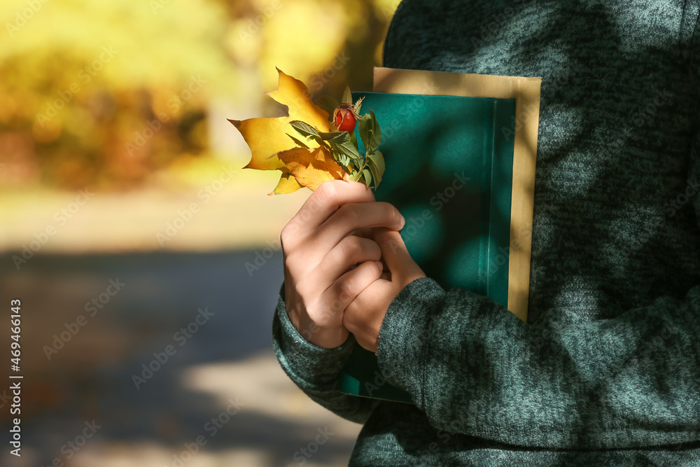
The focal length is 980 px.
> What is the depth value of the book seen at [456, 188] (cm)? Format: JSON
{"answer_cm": 58.7}
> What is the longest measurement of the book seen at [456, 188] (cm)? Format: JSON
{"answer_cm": 19.7}
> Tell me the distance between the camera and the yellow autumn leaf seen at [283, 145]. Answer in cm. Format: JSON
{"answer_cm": 56.4}
